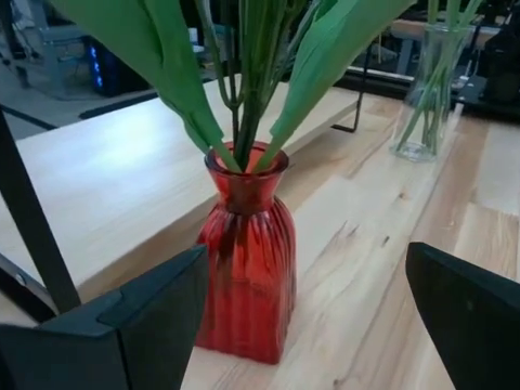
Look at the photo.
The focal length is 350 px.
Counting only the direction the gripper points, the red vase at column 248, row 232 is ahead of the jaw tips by 4.9 centimeters.
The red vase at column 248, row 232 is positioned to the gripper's left.
